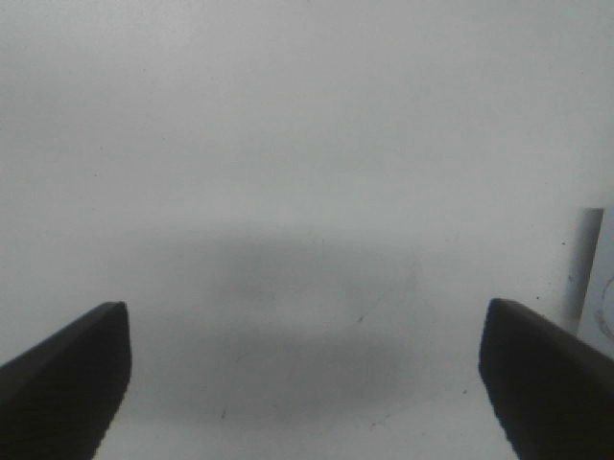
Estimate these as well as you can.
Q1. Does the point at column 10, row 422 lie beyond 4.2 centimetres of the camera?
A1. yes

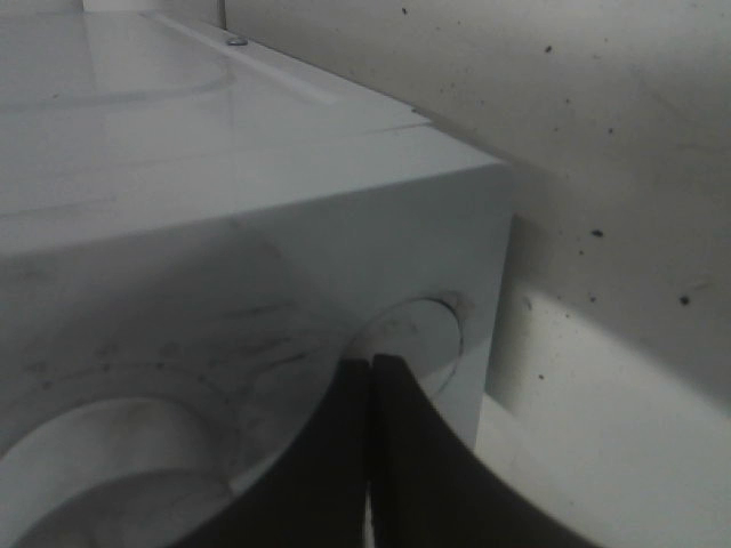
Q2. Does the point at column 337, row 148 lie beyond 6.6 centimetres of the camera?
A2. yes

